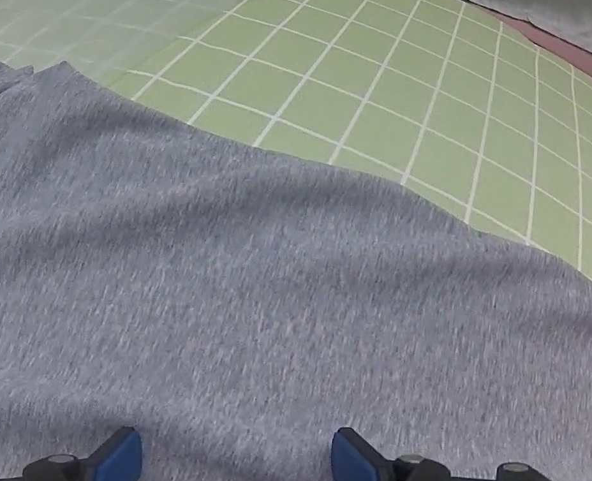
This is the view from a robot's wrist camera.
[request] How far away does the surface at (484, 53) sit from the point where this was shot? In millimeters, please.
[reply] 349 mm
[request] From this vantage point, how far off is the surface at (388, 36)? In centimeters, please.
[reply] 33.2 cm
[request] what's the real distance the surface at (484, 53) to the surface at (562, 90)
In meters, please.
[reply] 0.076 m
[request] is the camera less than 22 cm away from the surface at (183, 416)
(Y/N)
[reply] Y
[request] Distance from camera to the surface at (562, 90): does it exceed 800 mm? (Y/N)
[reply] N
